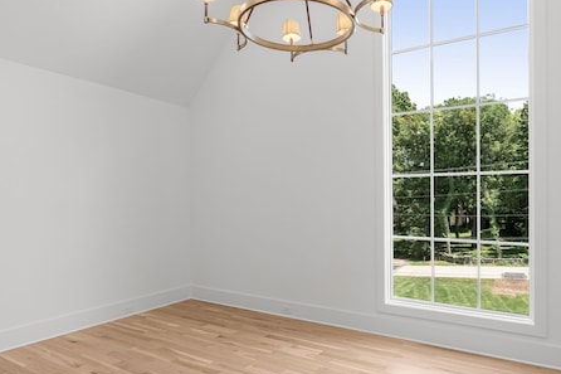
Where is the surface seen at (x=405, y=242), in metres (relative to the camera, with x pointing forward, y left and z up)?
(5.80, -1.88, -0.83)

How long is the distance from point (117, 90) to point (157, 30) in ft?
2.58

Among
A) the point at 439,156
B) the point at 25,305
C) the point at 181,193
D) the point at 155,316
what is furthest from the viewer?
the point at 439,156

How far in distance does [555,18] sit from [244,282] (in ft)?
12.4

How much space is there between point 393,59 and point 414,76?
1888 millimetres

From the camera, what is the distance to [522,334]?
284cm

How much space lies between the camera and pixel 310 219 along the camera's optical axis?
4.07 m

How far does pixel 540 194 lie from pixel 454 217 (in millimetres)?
2565

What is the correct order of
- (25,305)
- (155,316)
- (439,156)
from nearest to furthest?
(25,305) < (155,316) < (439,156)

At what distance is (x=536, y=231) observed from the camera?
281 cm

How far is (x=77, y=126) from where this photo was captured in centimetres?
416

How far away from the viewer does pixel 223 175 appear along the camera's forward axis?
485 centimetres

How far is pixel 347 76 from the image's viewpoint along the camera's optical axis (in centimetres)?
381

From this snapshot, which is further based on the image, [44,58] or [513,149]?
[513,149]

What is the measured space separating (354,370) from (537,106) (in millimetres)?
2354

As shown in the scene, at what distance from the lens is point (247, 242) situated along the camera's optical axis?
4593mm

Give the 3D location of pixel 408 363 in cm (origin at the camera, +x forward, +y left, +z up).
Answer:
(289, -97, -133)

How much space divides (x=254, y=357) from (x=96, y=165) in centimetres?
258

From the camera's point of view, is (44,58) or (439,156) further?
(439,156)

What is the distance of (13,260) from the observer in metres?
3.62

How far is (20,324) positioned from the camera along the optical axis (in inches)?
142

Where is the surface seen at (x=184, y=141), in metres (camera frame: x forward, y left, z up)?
(5.16, 1.20, 0.56)
